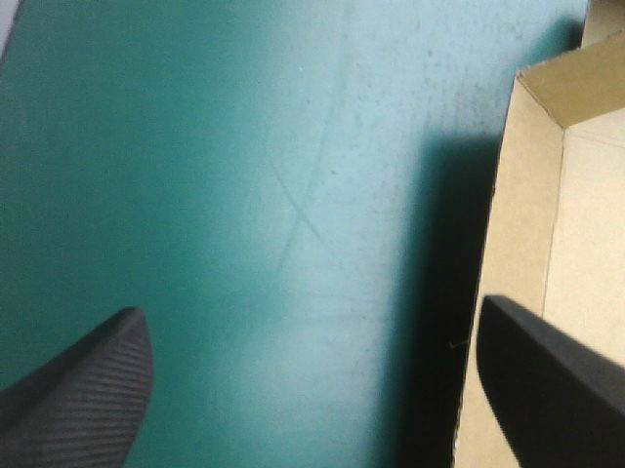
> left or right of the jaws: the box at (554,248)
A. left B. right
B. right
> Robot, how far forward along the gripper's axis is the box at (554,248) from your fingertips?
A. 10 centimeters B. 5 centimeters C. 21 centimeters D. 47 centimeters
C. 21 centimeters
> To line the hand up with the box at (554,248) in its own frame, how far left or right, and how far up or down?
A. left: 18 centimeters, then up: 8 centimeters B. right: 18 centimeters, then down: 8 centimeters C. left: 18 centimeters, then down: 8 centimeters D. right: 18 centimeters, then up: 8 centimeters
B. right: 18 centimeters, then down: 8 centimeters
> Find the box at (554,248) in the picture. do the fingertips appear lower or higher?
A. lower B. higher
A. lower
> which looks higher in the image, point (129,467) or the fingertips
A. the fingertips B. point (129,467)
A. the fingertips
